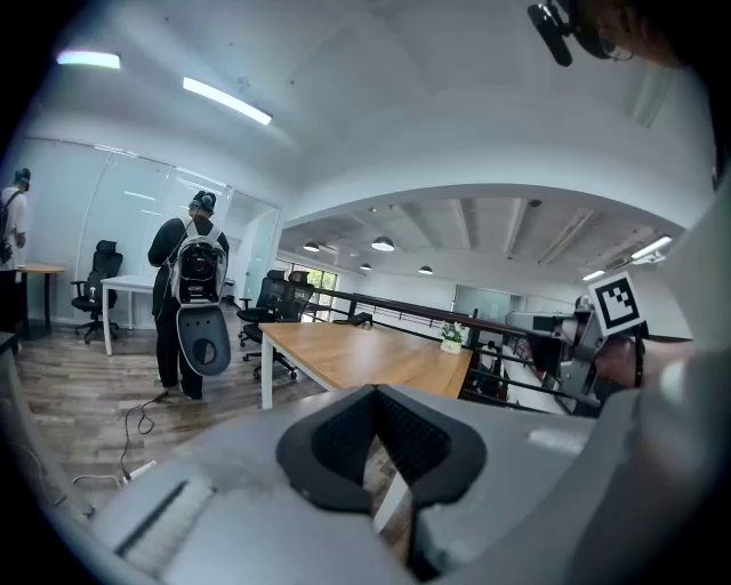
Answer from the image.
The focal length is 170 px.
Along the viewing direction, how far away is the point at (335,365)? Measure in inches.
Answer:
24.0 inches from the camera.
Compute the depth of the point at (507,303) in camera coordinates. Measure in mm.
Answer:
The camera is 5643 millimeters from the point at (507,303).
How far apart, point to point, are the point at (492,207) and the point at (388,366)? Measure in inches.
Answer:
My estimate is 184.8 inches.
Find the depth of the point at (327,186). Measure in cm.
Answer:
I'd estimate 242.9 centimeters.
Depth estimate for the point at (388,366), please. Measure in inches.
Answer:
It's about 26.9 inches away.
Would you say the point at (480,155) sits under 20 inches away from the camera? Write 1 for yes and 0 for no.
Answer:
0
